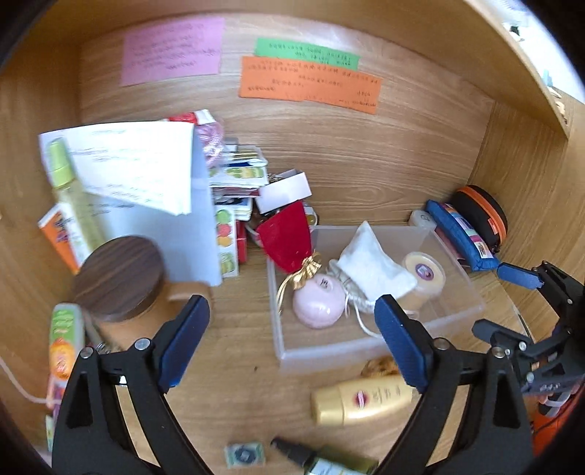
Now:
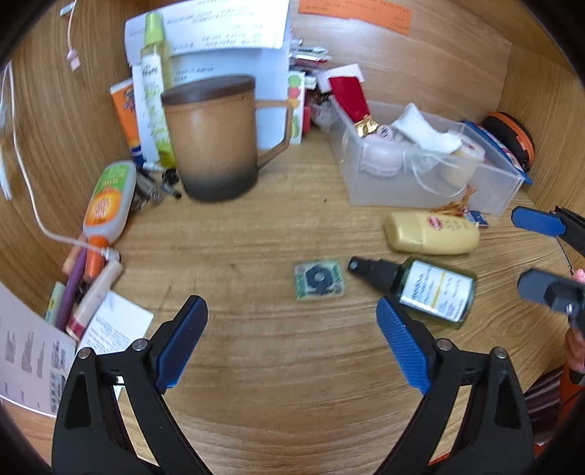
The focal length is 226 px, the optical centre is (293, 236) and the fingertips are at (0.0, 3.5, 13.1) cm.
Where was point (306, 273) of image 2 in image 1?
[235, 452]
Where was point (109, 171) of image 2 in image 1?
[58, 316]
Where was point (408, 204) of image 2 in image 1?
[342, 364]
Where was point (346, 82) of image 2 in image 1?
[283, 216]
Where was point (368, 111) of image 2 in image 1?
[310, 249]
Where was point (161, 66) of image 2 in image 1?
[75, 215]
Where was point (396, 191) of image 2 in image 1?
[329, 357]
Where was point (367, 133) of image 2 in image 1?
[306, 280]
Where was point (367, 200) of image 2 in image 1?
[296, 368]
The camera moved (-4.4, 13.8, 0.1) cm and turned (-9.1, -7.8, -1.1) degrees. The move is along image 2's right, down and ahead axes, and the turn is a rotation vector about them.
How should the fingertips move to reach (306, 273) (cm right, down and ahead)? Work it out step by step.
Same point in image 1: (235, 452)
Lens distortion: too large to triangulate
Estimated depth: about 15.2 cm
Right of the camera = (x - centre x) * depth / focal length = (306 - 293) * 15.2 / 226 = 0.9 cm
Down from the camera = (y - centre y) * depth / focal length = (273 - 236) * 15.2 / 226 = 2.5 cm
From the fingertips = (right, down, depth) - fingertips = (0.9, 2.5, 15.2) - (0.0, 3.5, 13.1) = (0.9, -1.0, 2.1) cm
If I closed now, would that point be between the fingertips? no
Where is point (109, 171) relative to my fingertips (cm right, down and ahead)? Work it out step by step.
Same point in image 1: (58, 316)
Lens distortion: too large to triangulate
Estimated depth: about 19.1 cm
Right of the camera: about -21.6 cm
Down from the camera: about -7.7 cm
From the fingertips = (right, down, depth) - fingertips = (-21.6, -7.7, 19.1) - (0.0, 3.5, 13.1) = (-21.6, -11.2, 6.0) cm
If I closed now, would that point be between the fingertips? no
